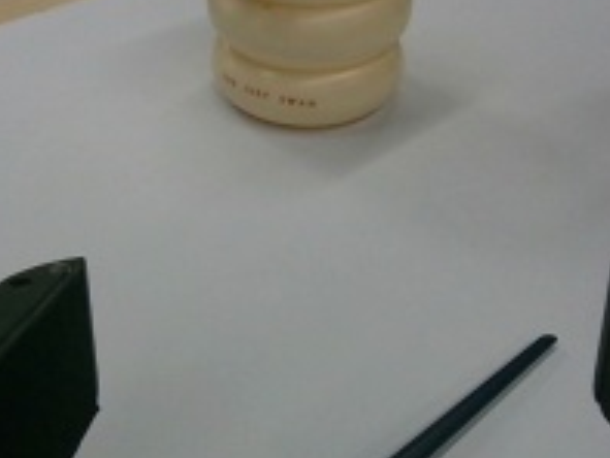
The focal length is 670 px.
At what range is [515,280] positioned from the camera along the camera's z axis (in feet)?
0.872

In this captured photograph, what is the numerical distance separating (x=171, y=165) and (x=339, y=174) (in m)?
0.078

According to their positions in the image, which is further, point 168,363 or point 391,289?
point 391,289

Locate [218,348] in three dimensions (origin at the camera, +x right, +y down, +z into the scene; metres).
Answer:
(-0.030, 0.042, 0.232)

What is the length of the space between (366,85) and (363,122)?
0.023m

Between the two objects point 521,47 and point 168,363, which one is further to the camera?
point 521,47

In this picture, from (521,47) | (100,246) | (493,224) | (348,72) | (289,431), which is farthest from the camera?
(521,47)

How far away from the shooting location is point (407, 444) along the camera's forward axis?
8.15 inches

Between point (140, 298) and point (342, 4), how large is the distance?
156 millimetres

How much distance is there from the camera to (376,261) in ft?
0.886

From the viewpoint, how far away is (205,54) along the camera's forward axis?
0.400 m

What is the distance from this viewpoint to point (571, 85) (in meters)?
0.388

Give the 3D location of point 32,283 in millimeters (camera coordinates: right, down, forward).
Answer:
(-36, 7, 88)

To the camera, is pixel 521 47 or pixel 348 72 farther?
pixel 521 47

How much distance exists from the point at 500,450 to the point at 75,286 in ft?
0.530

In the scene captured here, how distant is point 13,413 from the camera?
0.073 metres

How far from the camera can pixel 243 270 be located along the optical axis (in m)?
0.262

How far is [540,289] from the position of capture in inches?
10.34

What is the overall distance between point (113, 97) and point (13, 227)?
0.361 ft

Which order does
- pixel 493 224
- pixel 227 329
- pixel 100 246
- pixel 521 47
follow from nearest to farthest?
pixel 227 329, pixel 100 246, pixel 493 224, pixel 521 47

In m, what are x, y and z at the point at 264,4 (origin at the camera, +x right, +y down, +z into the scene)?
(-0.018, -0.100, 0.303)

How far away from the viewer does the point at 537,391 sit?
0.741 ft

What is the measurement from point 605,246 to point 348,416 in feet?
0.466
